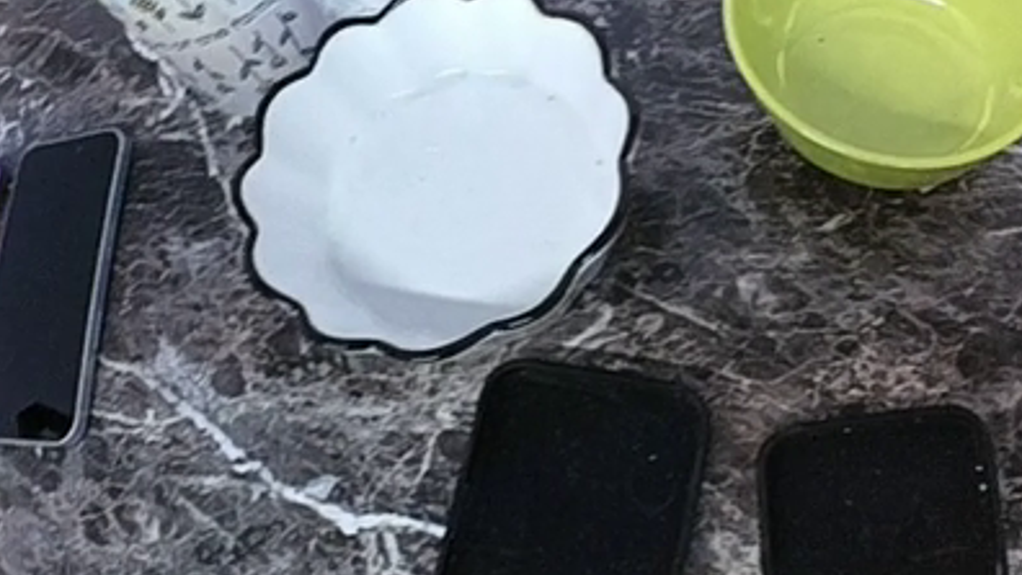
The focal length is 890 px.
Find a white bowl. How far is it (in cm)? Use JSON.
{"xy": [429, 194], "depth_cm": 32.0}
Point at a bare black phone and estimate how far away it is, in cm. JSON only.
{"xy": [571, 514], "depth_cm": 26.9}
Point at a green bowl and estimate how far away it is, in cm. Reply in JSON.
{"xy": [894, 27], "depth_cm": 29.3}
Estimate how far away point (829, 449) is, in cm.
25.5
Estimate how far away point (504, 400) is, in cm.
28.9
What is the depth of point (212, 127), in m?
0.376
